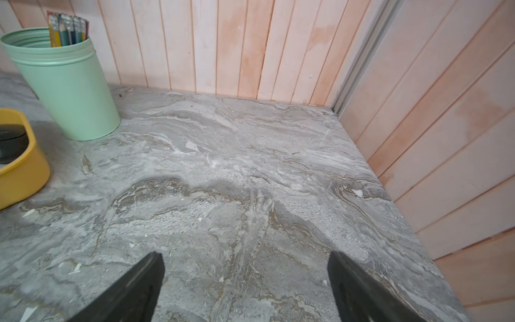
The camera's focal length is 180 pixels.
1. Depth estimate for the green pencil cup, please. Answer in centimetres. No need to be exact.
About 28 cm.
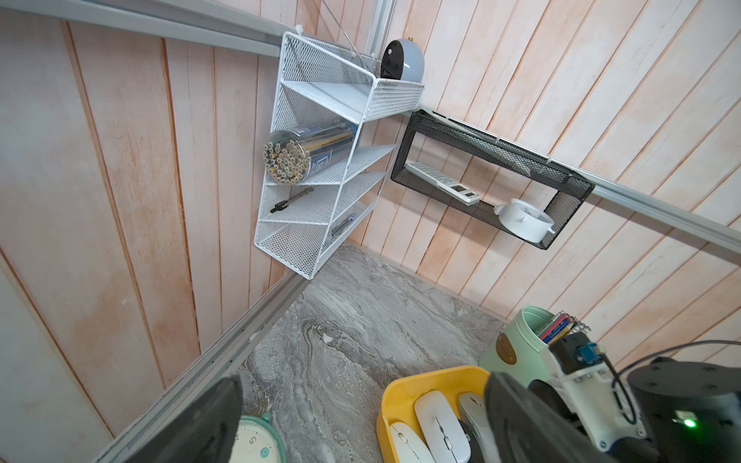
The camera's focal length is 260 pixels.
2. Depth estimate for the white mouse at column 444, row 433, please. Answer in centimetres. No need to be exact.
About 38 cm.
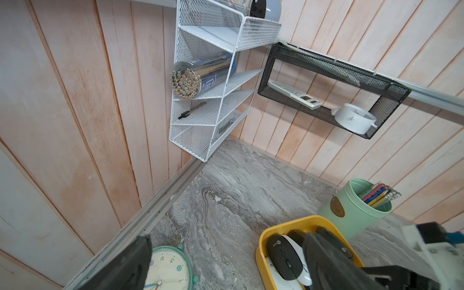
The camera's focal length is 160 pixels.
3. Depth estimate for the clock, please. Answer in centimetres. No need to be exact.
About 34 cm.
